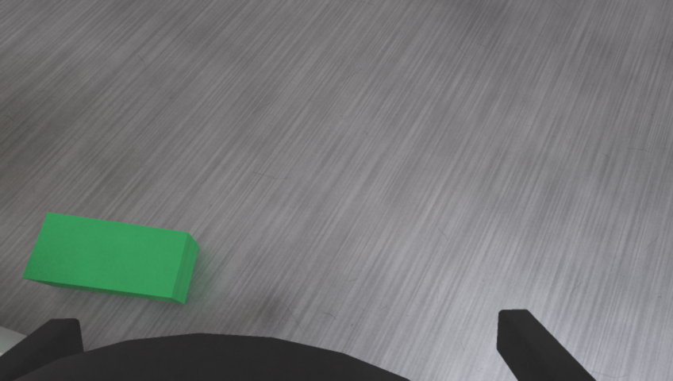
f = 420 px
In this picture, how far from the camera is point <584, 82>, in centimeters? Point <584, 82> appears at a camera distance of 21.6 cm.
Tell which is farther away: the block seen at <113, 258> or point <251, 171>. Checking the block seen at <113, 258> against point <251, 171>, the farther from the camera turns out to be point <251, 171>.
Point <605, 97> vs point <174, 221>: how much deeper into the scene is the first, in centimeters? Compared with point <174, 221>, point <605, 97> is farther from the lens by 4.7 cm.
